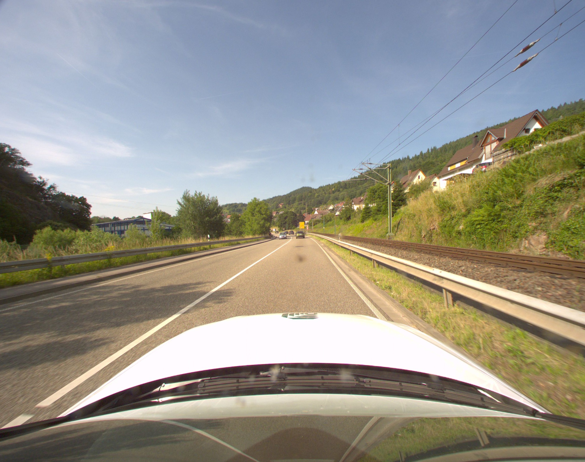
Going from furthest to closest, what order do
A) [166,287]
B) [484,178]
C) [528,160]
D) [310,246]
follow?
1. [310,246]
2. [484,178]
3. [528,160]
4. [166,287]

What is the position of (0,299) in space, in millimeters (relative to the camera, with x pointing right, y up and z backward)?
(-6454, -1500, -4766)

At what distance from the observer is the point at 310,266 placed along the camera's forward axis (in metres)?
9.12

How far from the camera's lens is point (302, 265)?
9376 mm

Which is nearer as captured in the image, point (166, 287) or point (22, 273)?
point (166, 287)

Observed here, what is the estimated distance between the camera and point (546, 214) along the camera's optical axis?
8.56 meters

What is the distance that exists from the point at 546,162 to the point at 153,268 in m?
17.0

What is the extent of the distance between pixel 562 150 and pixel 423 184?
3780 centimetres

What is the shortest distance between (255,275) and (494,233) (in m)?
11.3

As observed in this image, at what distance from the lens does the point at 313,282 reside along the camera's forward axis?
6336mm

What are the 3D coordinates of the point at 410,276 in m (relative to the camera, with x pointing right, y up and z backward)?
(2.91, -1.17, -5.58)

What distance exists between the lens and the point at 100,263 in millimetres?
9153

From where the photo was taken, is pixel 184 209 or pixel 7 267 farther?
pixel 184 209

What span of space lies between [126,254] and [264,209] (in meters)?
51.5

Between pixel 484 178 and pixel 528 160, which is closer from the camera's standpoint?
pixel 528 160

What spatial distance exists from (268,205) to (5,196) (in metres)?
86.7

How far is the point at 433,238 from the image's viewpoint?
50.3 feet

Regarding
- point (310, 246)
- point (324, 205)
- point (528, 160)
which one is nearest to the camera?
point (528, 160)

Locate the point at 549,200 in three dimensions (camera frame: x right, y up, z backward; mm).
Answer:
(9891, 1118, -8559)

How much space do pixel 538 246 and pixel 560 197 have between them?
1927 millimetres

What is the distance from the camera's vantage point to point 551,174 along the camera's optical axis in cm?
871

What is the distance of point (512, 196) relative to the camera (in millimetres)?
9966

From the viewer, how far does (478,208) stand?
469 inches
